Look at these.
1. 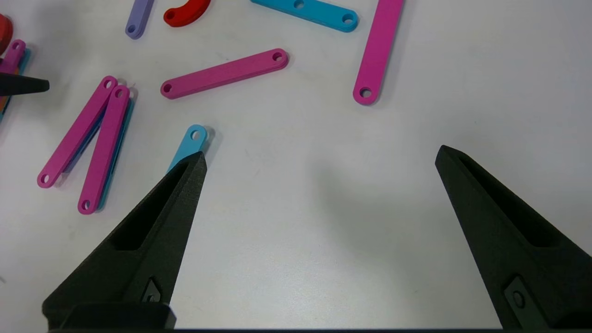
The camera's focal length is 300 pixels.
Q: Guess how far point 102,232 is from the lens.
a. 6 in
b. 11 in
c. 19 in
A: b. 11 in
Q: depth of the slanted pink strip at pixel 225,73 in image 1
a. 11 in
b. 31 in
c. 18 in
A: a. 11 in
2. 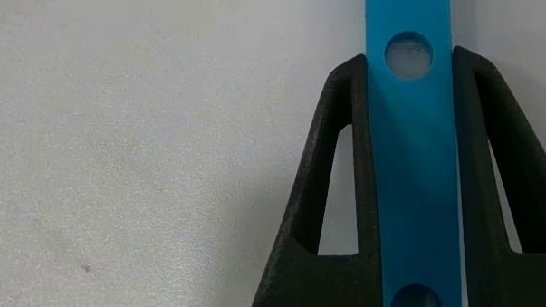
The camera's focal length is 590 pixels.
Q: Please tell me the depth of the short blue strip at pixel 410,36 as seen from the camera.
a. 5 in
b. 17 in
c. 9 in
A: a. 5 in
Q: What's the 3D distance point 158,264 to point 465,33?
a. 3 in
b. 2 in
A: a. 3 in
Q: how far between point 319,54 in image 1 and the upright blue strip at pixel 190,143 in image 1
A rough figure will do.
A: 6 in
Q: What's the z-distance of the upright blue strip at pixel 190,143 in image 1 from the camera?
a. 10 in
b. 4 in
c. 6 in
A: a. 10 in
